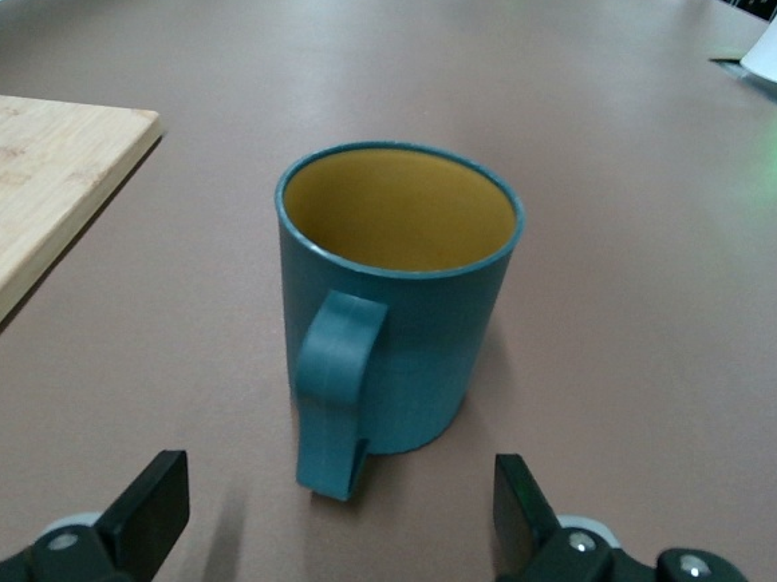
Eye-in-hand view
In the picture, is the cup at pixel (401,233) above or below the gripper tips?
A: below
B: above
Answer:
B
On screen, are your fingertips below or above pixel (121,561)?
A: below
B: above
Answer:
B
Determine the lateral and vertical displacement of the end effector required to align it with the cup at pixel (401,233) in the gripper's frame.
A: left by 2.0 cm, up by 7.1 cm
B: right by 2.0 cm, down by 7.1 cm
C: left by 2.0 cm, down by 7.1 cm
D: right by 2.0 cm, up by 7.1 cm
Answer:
D
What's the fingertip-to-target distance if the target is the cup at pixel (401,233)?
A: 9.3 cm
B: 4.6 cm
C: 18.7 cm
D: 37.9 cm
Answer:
A
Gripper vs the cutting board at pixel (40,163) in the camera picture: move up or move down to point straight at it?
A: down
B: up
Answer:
B
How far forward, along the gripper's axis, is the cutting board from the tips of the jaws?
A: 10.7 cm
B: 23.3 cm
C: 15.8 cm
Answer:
C
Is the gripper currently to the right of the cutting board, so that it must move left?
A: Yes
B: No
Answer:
A
